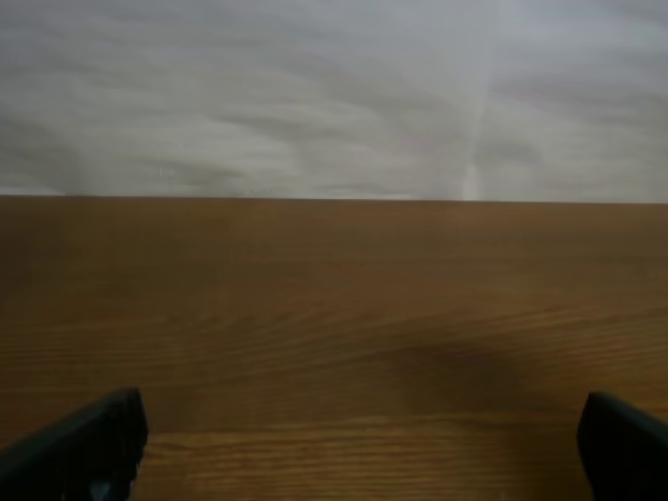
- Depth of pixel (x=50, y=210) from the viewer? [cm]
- about 58.2 cm
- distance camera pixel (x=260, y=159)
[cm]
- about 62.5 cm
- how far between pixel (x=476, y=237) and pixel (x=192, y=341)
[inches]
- about 14.5 in
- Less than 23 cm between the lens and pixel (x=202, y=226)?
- no
